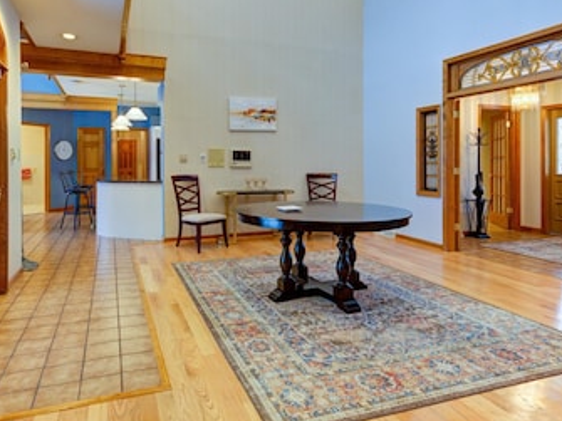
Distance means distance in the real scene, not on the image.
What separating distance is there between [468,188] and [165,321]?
5628 mm

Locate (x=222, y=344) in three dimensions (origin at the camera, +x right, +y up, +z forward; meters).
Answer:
(-0.38, -0.81, 2.69)

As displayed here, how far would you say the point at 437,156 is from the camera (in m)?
5.68

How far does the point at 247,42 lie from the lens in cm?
612

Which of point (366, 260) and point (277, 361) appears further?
point (366, 260)

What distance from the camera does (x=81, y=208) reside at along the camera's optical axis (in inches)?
351

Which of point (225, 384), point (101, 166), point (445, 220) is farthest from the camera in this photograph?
point (101, 166)

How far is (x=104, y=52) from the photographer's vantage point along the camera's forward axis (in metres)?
5.03

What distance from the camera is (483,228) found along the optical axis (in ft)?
22.8

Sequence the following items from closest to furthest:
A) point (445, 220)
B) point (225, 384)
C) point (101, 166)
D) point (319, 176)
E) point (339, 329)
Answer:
point (225, 384), point (339, 329), point (445, 220), point (319, 176), point (101, 166)

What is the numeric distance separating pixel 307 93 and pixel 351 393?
16.9 ft

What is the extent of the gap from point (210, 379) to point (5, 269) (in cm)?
234

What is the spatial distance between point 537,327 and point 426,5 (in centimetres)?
435

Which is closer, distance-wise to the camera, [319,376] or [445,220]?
[319,376]

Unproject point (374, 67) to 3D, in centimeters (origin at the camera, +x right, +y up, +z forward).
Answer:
(148, 232, 663)

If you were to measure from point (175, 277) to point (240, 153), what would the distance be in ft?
8.37

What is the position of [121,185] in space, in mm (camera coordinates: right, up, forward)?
(-2425, 405, 6149)

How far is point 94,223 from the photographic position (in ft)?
23.4

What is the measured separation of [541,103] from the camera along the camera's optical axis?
6.93 metres

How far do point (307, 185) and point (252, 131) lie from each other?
1.22 metres

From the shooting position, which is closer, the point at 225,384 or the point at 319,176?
the point at 225,384

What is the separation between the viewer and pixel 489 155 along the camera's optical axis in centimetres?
744

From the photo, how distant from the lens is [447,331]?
2979mm
